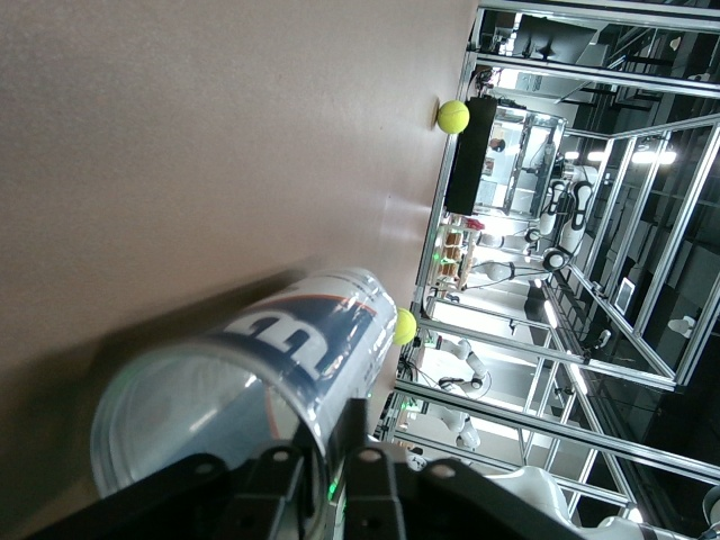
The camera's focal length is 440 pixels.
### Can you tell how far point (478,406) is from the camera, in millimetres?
Its depth is about 1428 millimetres.

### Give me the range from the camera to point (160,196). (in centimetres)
I'd estimate 14.8 centimetres.

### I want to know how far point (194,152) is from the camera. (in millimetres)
I'd say 160 millimetres.

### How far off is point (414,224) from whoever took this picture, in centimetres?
Roughly 97.5 centimetres.

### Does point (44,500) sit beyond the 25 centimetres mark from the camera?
No.

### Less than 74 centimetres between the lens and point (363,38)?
Yes.

